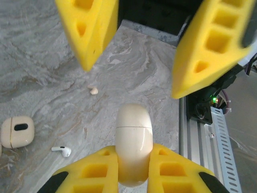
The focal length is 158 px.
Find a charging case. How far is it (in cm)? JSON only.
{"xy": [134, 120], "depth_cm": 8.2}
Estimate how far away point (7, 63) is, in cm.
35.0
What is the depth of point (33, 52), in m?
0.394
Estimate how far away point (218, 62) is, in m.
0.072
